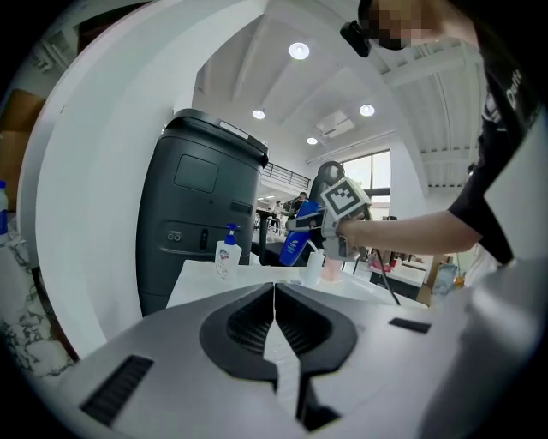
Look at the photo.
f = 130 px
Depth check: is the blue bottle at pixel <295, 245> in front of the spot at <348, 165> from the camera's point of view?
yes
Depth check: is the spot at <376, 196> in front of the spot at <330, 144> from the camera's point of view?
yes
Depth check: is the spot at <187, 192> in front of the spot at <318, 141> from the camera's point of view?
yes
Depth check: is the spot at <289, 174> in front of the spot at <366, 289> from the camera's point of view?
no
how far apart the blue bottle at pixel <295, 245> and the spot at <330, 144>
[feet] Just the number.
23.1
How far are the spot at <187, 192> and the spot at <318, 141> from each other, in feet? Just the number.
23.2
